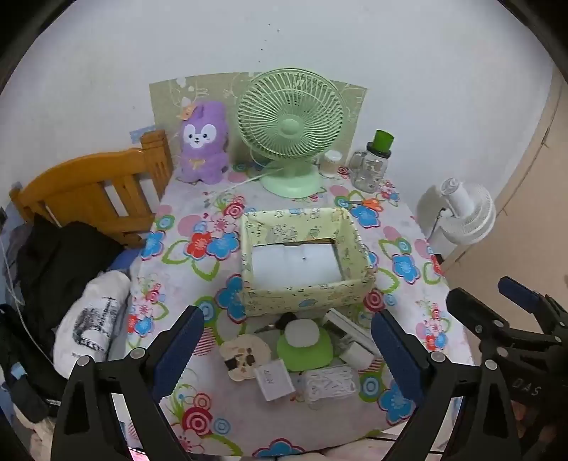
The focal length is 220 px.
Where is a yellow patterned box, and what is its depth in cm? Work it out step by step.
Position in the image: (308, 225)
Opposite edges: (300, 209), (310, 308)
Size in pixels = √((310 - 300)² + (308 - 209)²) = 100 px
True size ≈ 17.6 cm
Distance = focal length × true size / size in pixels = 220 × 17.6 / 100 = 38.7 cm
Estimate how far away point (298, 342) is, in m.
0.325
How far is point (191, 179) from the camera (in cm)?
54.9
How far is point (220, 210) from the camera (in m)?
0.510
